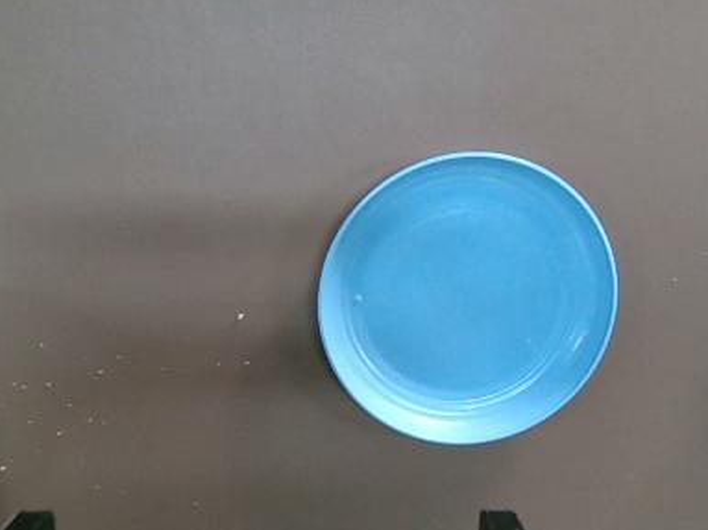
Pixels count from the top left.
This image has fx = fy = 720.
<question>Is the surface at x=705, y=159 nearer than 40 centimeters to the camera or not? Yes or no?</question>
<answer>No</answer>
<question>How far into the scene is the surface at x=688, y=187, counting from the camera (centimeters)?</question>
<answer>Approximately 50.1 centimeters.</answer>
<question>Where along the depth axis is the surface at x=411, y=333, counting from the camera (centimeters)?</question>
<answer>It's 49.5 centimeters away.</answer>
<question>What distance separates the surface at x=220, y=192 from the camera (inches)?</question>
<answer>The surface at x=220, y=192 sits about 18.3 inches away.</answer>
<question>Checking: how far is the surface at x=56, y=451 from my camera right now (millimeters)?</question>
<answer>489 millimeters from the camera.</answer>
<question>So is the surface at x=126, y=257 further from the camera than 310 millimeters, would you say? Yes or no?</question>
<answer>Yes</answer>
